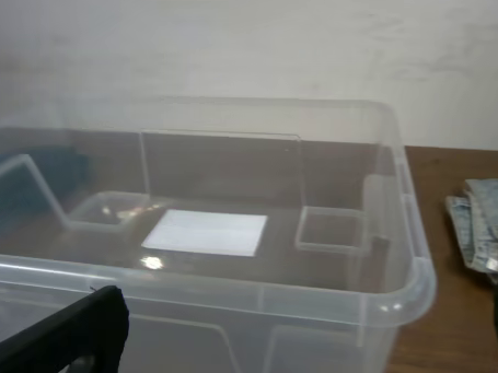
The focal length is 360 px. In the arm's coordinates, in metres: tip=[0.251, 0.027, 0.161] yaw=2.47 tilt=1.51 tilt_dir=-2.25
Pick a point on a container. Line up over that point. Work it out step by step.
Container: pixel (227, 205)
Spot straight below the gripper: below the image
Gap right in the image ≈ -0.089 m
Gap up in the image ≈ 0.308 m
Image right, in the arm's axes = (cos(yaw), sin(yaw)) = (cos(2.47), sin(2.47)) = (-0.783, 0.622)
Image up, in the arm's axes = (-sin(yaw), cos(yaw)) = (-0.622, -0.783)
Move = gap right * image right + gap up * image up = -0.089 * (-0.783, 0.622) + 0.308 * (-0.622, -0.783) = (-0.122, -0.297) m
Target = tip + move = (0.251, 0.027) + (-0.122, -0.297) = (0.129, -0.270) m
Length of the move = sqrt((-0.122)^2 + (-0.297)^2) = 0.321 m
Lined up already (within 0.02 m)? 0.321 >= 0.02, so no
